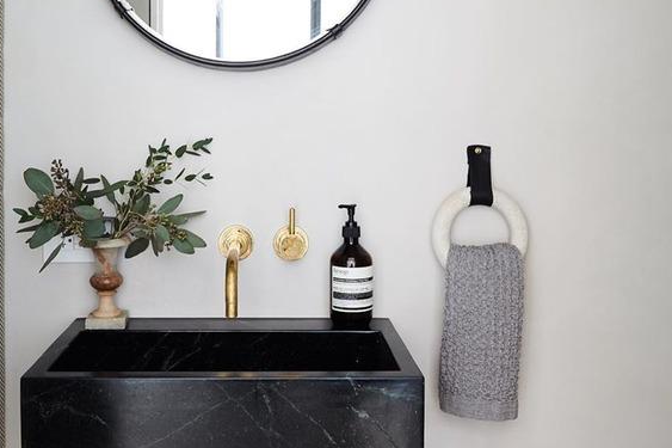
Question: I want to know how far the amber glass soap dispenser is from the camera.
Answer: 7.6 feet

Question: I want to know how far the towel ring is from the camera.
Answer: 7.7 feet

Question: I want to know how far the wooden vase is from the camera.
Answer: 7.5 feet

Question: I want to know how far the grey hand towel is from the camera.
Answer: 7.5 feet

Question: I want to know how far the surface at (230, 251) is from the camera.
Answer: 7.6 feet

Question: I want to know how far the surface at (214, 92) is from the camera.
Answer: 7.9 feet

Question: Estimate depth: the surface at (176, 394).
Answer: 6.7 feet

